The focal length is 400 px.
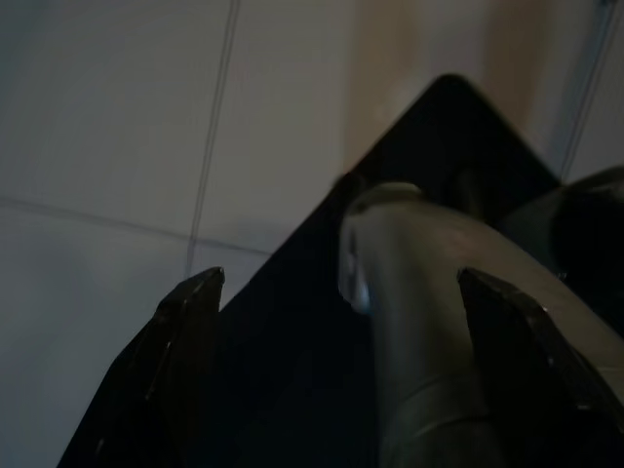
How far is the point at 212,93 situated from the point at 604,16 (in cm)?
57.1

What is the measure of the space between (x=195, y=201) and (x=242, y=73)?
0.201 m

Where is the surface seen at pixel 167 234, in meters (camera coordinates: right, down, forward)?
(-0.227, 0.005, 0.598)

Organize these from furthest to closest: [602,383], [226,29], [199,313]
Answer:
1. [226,29]
2. [199,313]
3. [602,383]

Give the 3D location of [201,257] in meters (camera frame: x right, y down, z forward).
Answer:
(-0.176, 0.040, 0.601)

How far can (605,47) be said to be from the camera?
0.571 meters

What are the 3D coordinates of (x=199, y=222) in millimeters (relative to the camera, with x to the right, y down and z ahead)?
(-177, -13, 596)

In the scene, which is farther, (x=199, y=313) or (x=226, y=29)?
(x=226, y=29)

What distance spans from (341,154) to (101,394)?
21.40 inches

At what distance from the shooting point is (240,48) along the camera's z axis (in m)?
0.576

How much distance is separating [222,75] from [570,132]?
1.724 ft

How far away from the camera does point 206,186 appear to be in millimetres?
594

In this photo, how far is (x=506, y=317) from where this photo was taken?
0.284ft

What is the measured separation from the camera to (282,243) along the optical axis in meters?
0.602

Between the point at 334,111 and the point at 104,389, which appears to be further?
the point at 334,111

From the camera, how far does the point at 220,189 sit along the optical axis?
1.948 feet

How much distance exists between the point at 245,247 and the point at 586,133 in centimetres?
54.1

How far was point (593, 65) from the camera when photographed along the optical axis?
57.7 centimetres

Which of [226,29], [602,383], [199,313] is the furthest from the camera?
[226,29]

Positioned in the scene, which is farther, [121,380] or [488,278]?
[488,278]

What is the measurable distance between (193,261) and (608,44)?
2.249 feet

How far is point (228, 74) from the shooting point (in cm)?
58.1

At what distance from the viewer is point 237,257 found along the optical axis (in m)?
0.602
